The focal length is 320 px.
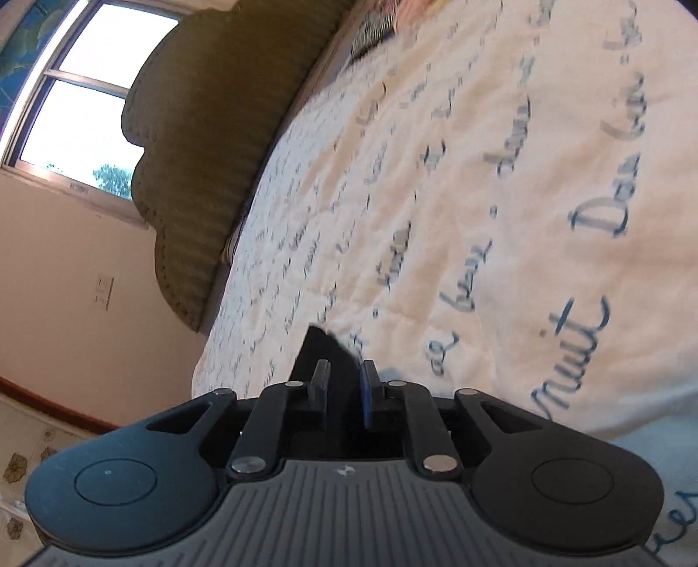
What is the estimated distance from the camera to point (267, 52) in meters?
1.256

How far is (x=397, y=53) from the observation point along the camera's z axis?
0.290 meters

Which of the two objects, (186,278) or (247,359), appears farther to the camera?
(186,278)

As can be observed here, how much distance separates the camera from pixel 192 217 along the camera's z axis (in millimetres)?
1335

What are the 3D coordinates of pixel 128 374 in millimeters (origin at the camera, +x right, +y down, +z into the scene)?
(-1162, 419, 1404)

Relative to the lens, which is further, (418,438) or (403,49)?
(403,49)

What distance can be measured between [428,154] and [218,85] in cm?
151.8

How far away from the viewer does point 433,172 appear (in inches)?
7.09

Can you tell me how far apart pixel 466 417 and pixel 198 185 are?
152.3cm

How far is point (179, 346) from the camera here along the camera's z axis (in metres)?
1.486

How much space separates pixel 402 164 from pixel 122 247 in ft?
5.063

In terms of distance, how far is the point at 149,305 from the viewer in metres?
1.382

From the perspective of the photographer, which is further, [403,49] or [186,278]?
[186,278]

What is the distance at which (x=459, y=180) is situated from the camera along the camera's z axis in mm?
160

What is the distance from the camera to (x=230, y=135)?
1311mm

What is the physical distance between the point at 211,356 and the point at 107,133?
55.14 inches

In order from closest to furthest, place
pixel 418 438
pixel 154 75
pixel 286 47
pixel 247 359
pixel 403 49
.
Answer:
pixel 418 438, pixel 403 49, pixel 247 359, pixel 154 75, pixel 286 47

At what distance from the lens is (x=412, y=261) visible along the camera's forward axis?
0.579ft

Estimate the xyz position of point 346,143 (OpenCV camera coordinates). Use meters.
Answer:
(-0.002, -0.161, 0.319)

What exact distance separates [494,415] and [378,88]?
332 millimetres

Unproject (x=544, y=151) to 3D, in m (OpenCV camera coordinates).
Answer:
(0.085, -0.062, 0.112)

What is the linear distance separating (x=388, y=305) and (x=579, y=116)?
0.464 feet

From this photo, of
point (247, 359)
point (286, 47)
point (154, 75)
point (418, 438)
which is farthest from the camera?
point (286, 47)
